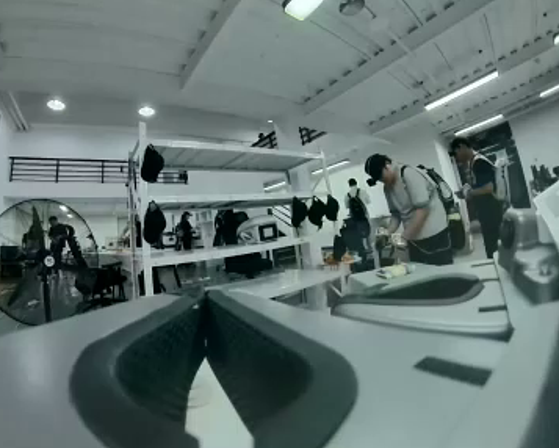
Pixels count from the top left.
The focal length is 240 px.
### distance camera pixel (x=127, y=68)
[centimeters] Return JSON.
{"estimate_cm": 168.8}

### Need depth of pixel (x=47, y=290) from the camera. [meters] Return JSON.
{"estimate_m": 1.002}

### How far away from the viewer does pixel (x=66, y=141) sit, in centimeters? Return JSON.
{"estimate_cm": 488.0}

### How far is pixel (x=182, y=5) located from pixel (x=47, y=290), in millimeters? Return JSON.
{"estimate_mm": 2290}

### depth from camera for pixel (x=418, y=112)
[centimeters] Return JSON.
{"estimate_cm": 405.1}

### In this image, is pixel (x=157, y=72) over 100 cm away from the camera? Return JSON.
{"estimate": true}

